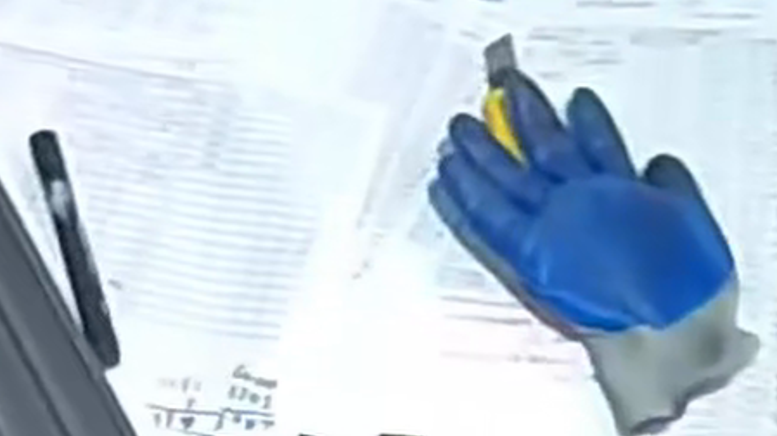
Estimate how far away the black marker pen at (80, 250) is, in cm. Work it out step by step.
Opposite edges: (41, 130), (110, 368)
Real span across the view ≈ 13.1 cm
Span in pixels = √((110 - 41)² + (368 - 130)²) = 248 px
Focal length ≈ 1340 px
Distance from the camera = focal length × real span / span in pixels = 1340 × 13.1 / 248 = 70.8 cm
